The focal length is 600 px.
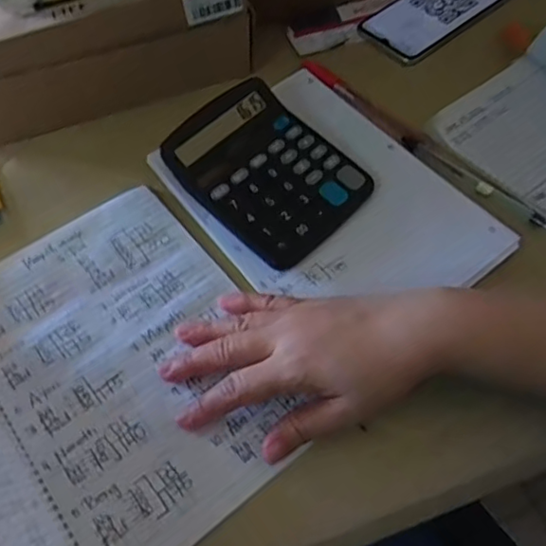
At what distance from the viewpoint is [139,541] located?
1.198ft

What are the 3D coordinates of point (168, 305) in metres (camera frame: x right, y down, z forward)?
(-0.078, 0.024, 0.442)

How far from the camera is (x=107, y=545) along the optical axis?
362 millimetres

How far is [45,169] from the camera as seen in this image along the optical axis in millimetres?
511

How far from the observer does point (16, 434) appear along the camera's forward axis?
1.287 feet

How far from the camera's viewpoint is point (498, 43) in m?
0.585

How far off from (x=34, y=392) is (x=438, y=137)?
0.381m

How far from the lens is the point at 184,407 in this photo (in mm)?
405

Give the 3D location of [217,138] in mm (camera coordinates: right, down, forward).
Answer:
(-45, -110, 481)

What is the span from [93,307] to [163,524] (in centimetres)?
15.8

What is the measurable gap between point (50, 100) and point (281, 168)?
0.221 meters

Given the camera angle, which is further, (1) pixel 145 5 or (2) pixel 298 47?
(2) pixel 298 47

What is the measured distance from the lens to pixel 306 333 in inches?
14.97

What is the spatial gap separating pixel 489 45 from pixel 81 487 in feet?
1.761

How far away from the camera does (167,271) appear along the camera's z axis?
0.456m

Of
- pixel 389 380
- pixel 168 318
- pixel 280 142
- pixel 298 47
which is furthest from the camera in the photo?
pixel 298 47

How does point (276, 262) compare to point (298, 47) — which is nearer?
point (276, 262)

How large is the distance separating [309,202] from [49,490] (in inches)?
10.61

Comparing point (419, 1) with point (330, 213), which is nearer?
point (330, 213)

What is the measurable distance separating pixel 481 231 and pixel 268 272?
0.167 metres

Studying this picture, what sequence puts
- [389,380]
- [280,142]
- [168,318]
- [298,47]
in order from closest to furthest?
[389,380] → [168,318] → [280,142] → [298,47]

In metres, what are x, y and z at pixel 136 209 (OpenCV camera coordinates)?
(-0.112, -0.052, 0.480)

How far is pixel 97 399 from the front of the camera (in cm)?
40.7
